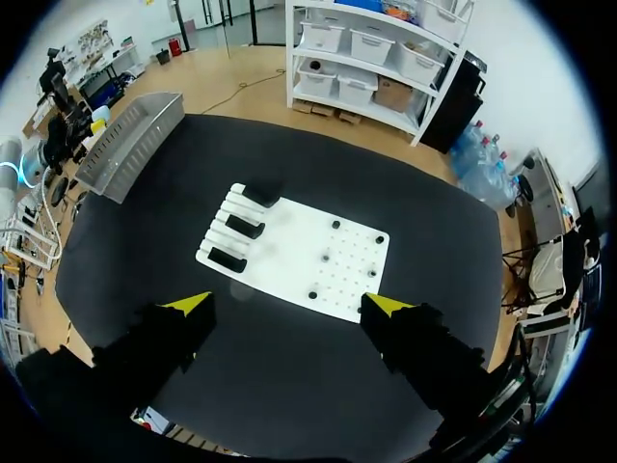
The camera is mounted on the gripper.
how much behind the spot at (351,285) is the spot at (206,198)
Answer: By about 6.1 cm.
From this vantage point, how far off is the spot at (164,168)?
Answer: Depth: 38.6 cm.
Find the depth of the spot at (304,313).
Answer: That's 28.4 cm.
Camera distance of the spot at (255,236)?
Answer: I'd say 29.8 cm.
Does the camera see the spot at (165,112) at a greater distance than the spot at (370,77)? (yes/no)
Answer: no
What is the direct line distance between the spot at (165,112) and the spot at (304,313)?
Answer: Just about 54.9 cm.
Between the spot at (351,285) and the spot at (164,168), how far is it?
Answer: Around 45.6 cm, point to point.
